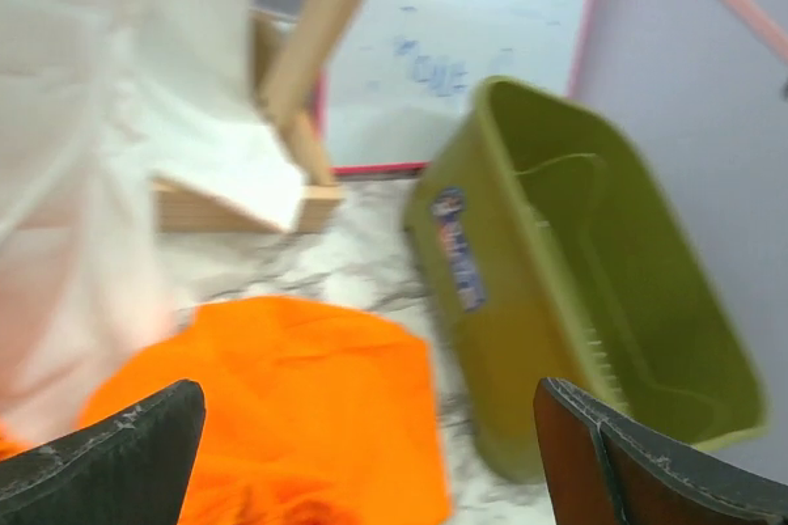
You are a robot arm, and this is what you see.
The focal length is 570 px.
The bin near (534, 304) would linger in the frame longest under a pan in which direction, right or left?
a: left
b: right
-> b
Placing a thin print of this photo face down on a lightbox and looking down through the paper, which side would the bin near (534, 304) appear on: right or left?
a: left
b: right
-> a
